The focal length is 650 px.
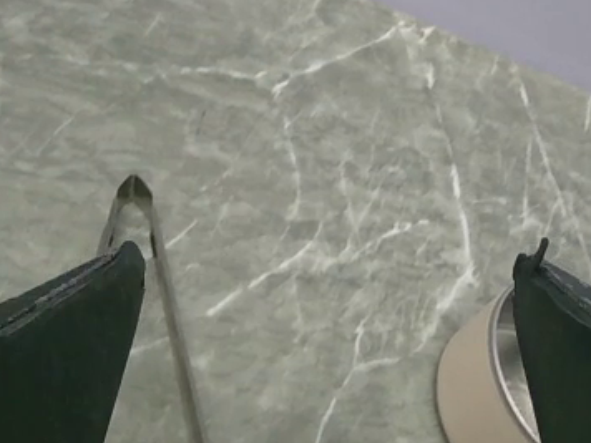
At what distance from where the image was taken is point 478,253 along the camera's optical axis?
0.434m

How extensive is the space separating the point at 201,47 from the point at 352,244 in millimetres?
175

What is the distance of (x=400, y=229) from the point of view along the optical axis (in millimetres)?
420

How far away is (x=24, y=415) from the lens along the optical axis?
10.3cm

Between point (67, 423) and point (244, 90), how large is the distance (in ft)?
1.135

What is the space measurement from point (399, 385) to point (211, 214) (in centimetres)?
14.1

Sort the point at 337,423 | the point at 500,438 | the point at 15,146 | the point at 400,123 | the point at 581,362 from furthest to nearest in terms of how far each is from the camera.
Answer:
the point at 400,123, the point at 15,146, the point at 337,423, the point at 500,438, the point at 581,362

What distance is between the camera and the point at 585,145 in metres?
0.554

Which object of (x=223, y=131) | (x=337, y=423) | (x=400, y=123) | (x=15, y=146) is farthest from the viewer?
(x=400, y=123)

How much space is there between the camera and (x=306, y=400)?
0.333 meters

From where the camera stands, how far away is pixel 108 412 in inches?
5.45

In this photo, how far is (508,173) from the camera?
49.3 cm

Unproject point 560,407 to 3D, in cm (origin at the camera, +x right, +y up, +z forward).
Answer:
(4.7, -3.3, 11.4)

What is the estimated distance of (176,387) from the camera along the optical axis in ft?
1.035

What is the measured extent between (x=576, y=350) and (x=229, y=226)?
28.5cm

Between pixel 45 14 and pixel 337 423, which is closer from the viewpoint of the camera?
pixel 337 423

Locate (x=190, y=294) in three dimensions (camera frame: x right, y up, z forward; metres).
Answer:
(-0.054, -0.037, 0.344)

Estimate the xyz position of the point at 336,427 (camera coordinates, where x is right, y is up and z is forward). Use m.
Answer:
(0.021, -0.103, 0.331)

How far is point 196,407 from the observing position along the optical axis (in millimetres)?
309

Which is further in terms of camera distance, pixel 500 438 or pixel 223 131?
pixel 223 131

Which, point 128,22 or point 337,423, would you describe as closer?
point 337,423

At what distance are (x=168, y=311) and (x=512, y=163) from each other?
30.2cm

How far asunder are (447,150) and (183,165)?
20.4 centimetres
